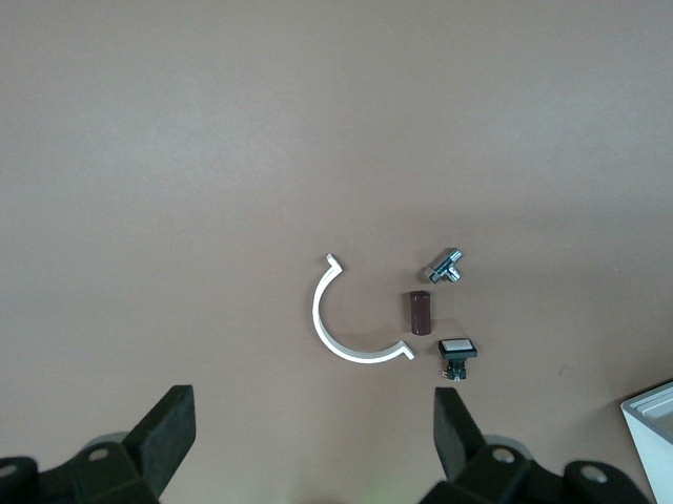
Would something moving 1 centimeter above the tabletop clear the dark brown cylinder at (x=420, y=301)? No.
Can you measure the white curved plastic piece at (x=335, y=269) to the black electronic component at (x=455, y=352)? About 21.6 centimeters apart.
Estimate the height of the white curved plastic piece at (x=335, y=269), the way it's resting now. Its top is 2.1 centimeters up.
